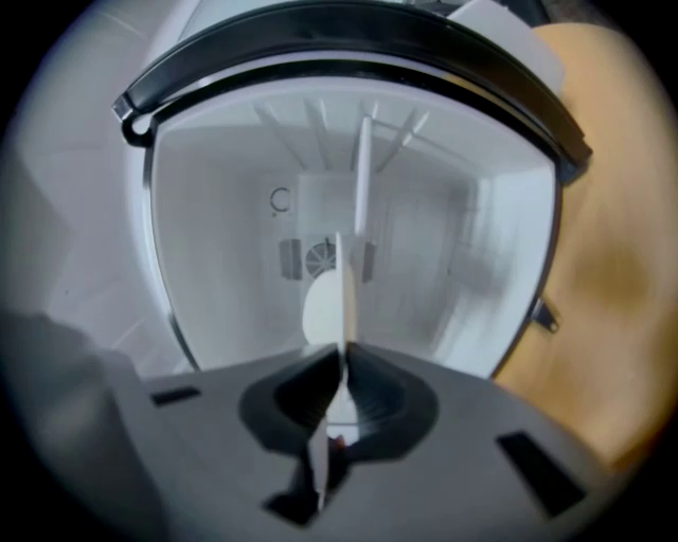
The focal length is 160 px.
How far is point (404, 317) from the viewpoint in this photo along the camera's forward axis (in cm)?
34.5

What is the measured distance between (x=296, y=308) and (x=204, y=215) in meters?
0.254

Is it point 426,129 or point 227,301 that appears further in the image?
point 227,301

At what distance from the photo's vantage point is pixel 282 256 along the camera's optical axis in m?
0.308

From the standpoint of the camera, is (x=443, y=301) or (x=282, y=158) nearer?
(x=282, y=158)

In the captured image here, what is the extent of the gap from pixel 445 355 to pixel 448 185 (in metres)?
0.322

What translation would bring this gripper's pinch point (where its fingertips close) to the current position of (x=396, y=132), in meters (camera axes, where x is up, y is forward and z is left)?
(0.175, 0.008, -0.057)

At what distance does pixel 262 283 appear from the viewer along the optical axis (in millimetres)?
309

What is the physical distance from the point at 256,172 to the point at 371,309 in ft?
1.148

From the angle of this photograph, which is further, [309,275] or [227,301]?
[309,275]

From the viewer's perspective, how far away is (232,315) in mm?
211

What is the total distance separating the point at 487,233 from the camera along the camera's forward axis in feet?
0.603

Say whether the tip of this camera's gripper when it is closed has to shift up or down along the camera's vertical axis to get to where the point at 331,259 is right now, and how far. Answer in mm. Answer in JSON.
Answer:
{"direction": "up", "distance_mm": 68}

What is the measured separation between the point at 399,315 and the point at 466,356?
0.162 meters

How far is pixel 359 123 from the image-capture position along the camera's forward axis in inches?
4.19

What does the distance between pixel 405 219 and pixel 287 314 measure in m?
0.322

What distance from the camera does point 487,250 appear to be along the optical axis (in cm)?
18.5

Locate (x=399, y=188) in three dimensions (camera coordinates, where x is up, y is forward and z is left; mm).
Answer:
(144, 265, -107)

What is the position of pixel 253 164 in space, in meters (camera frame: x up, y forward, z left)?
(0.155, 0.197, 0.131)

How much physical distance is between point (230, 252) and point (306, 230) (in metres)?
0.139

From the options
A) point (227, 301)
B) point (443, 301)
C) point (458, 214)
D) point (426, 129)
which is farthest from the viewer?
point (443, 301)

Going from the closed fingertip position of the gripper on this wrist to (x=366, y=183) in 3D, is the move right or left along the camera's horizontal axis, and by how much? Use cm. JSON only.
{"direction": "right", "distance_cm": 2.8}

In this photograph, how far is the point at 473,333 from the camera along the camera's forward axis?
0.203m

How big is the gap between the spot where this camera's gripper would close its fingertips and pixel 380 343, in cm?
25.8

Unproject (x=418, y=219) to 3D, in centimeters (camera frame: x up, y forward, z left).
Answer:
(9.2, 28.0, -14.8)

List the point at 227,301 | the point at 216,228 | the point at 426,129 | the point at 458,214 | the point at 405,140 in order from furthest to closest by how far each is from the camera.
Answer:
the point at 458,214
the point at 227,301
the point at 216,228
the point at 405,140
the point at 426,129

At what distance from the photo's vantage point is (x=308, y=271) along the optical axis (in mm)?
314
